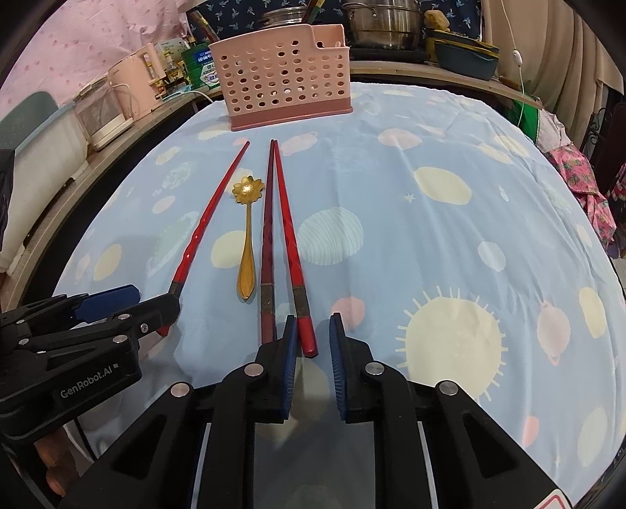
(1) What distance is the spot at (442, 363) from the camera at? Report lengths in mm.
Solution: 104 mm.
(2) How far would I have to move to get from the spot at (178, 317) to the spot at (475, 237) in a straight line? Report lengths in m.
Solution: 0.211 m.
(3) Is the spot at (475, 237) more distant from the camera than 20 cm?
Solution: No.
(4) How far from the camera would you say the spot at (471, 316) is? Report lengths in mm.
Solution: 115 mm.
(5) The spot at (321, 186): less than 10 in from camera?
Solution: Yes.
